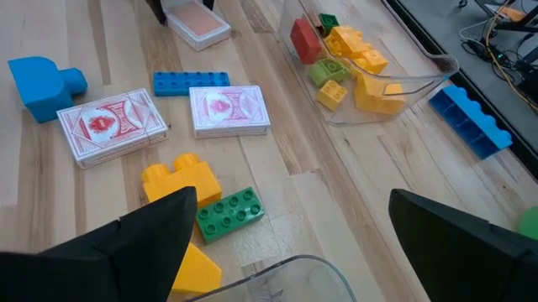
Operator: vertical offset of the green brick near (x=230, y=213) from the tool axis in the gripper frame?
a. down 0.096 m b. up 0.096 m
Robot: a
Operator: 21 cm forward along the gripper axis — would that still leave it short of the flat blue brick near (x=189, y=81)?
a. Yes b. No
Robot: a
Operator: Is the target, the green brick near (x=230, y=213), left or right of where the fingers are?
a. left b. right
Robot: a
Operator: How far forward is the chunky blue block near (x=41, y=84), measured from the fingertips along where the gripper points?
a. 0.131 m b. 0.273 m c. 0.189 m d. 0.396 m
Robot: c
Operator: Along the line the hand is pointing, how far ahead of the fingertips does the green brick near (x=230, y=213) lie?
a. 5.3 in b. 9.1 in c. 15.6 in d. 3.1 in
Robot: a
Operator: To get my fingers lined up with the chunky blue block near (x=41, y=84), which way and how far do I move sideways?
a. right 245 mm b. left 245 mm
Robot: b
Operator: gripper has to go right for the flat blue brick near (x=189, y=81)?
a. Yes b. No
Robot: b
